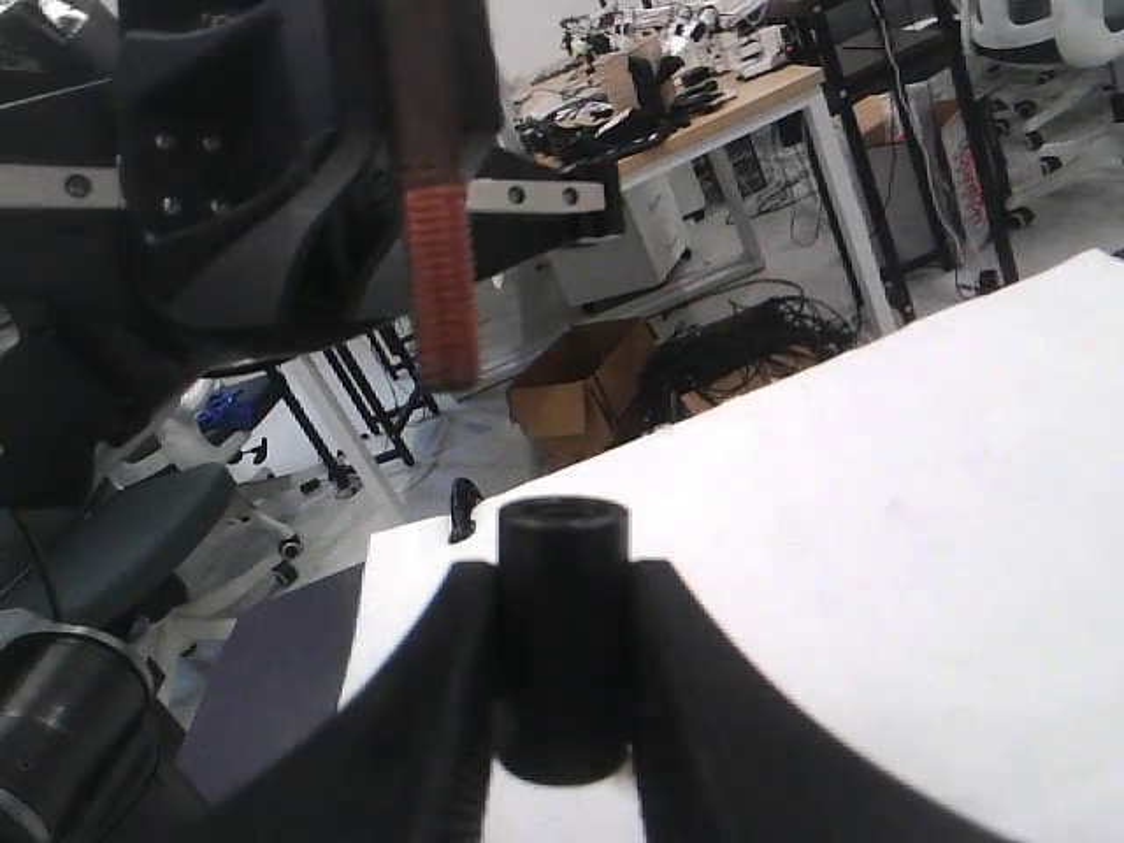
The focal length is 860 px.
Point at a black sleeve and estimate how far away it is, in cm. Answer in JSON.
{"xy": [562, 641], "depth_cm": 10.5}
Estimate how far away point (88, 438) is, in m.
0.292
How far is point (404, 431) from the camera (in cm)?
295.8
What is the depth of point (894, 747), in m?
0.358
